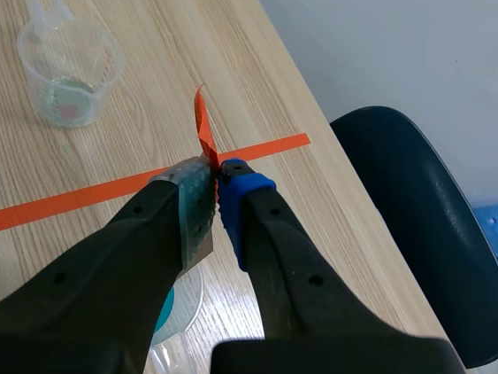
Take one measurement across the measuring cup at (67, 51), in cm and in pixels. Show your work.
Physical size ≈ 10.6 cm
Edges: (36, 111), (84, 20)
Size in the image = √((84 - 36)² + (111 - 20)²) = 103 px
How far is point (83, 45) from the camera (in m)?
0.399
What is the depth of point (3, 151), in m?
0.343
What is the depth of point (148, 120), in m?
0.435
